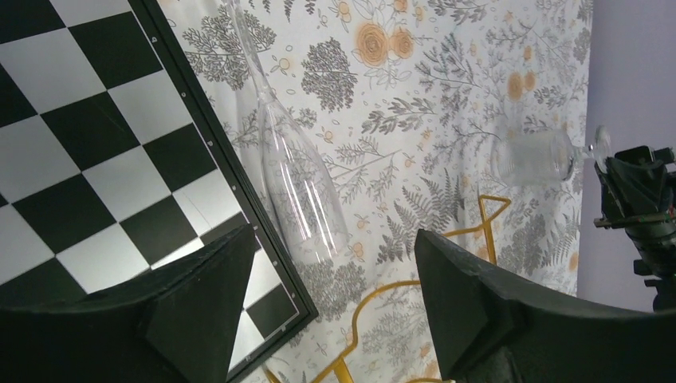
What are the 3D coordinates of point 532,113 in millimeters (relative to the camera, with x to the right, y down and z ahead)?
(294, -124, 517)

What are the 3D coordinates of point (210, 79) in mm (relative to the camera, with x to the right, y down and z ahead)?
(-96, -85, 252)

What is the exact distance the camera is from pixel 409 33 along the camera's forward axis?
0.356 meters

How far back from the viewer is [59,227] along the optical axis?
0.196 m

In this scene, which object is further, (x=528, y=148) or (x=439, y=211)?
(x=528, y=148)

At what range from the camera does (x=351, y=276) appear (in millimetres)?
355

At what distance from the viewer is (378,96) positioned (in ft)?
1.125

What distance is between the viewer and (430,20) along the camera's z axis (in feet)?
1.214

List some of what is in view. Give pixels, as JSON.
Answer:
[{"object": "clear flute glass", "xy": [296, 187]}]

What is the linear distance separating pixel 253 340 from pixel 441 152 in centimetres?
28.6

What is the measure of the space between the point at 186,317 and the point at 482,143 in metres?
0.445

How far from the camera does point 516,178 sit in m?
0.509

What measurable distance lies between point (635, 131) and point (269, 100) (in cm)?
66.0

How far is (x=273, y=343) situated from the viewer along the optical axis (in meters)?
0.288

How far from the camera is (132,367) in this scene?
0.208 ft

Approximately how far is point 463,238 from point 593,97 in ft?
1.394

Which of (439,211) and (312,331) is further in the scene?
(439,211)

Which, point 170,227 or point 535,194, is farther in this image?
point 535,194
